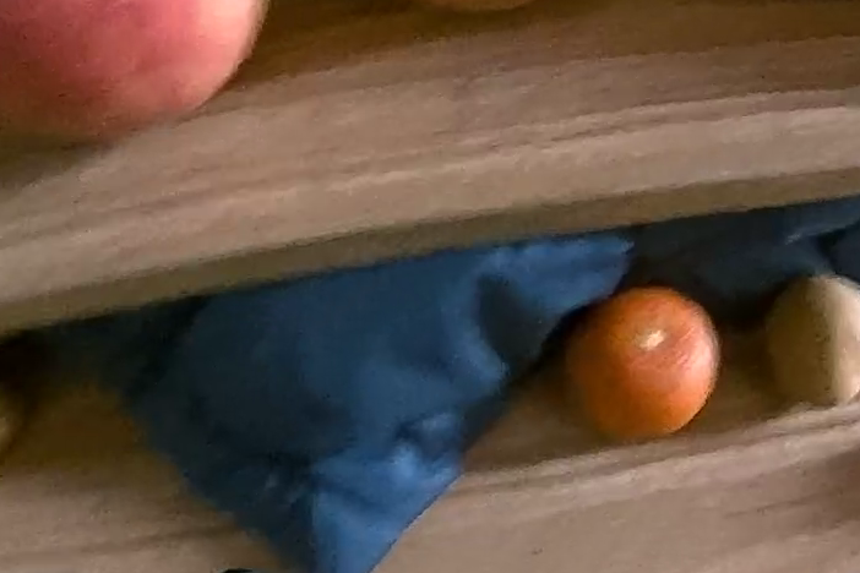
### A curtain drawn sideways across the camera's view hides the orange fruit located at (643, 358) sooner than the small brown fruit located at (820, 320). Was it drawn from the right or left?
Left

### To look directly at the orange fruit located at (643, 358), should a person facing the camera head-on turn right or left?
Left

### Of the two sideways gaps around the small brown fruit located at (820, 320), is the gap to the left border the larger one?
Yes

